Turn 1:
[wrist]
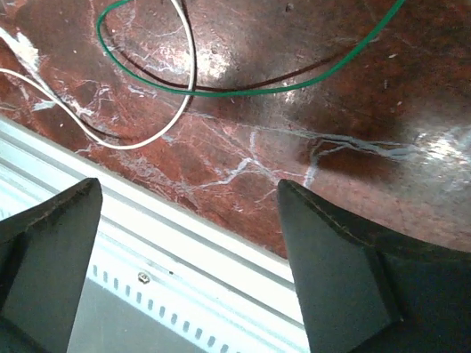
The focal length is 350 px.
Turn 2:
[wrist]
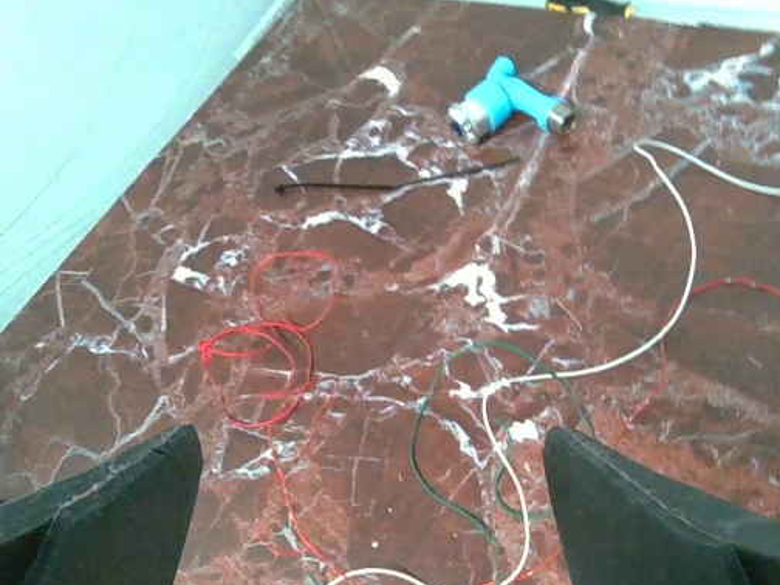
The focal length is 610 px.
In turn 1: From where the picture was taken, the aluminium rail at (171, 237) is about 23.0 cm away.
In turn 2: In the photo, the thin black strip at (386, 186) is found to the right of the gripper.
